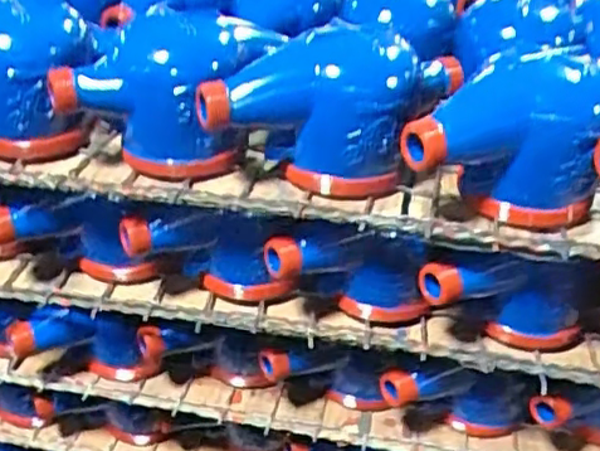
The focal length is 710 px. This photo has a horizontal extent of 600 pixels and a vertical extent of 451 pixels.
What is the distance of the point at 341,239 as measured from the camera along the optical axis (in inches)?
16.68

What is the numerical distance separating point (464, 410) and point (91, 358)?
0.287 metres

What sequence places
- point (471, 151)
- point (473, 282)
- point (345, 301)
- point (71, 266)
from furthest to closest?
point (71, 266) > point (345, 301) > point (473, 282) > point (471, 151)

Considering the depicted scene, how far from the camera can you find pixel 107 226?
47.5 centimetres

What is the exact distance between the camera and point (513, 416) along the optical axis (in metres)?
0.510

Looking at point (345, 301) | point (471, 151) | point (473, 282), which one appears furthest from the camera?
point (345, 301)

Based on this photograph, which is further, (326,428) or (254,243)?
(326,428)

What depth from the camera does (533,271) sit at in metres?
0.414

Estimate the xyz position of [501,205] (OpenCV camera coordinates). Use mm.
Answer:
(113, -11, 394)

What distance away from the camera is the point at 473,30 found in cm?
46.2

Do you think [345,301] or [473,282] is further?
[345,301]

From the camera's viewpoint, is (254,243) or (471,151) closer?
(471,151)

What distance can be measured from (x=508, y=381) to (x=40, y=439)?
16.02 inches

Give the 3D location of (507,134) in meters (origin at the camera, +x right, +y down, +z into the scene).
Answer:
(0.108, -0.048, 0.368)

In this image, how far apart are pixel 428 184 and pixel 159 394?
0.266 metres

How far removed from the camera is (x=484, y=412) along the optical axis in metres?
0.510

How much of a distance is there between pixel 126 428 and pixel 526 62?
0.453 m

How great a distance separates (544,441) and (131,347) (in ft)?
1.026

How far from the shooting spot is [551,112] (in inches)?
14.46

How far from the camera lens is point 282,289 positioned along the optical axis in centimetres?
46.8

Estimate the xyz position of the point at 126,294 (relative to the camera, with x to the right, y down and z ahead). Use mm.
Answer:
(-119, 47, 492)

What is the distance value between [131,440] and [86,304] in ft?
0.657

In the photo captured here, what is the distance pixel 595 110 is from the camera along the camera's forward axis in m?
0.360
